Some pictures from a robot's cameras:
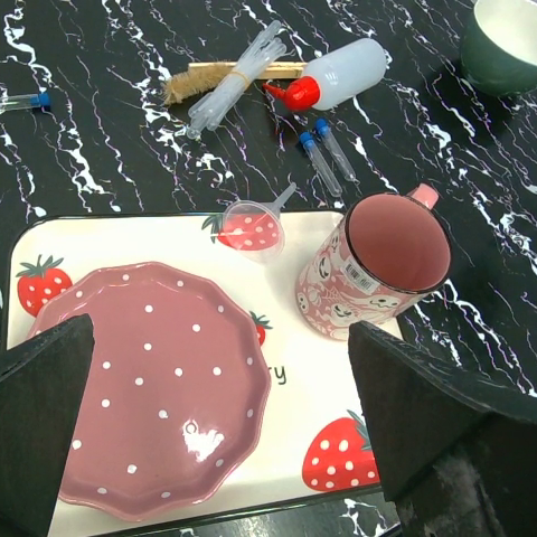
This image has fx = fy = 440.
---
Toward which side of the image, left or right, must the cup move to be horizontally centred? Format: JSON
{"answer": "left"}
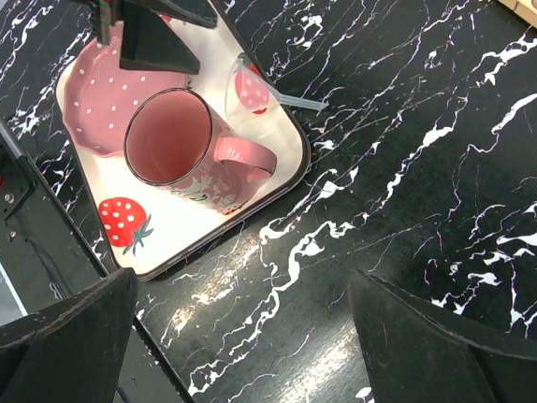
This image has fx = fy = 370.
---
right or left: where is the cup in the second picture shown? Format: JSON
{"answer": "left"}
